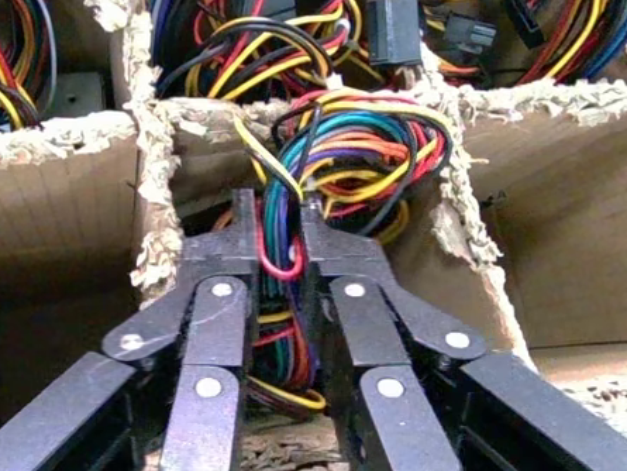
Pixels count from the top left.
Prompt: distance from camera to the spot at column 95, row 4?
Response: 0.169 m.

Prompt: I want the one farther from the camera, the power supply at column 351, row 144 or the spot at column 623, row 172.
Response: The spot at column 623, row 172.

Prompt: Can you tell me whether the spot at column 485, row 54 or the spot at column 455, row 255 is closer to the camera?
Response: The spot at column 455, row 255.

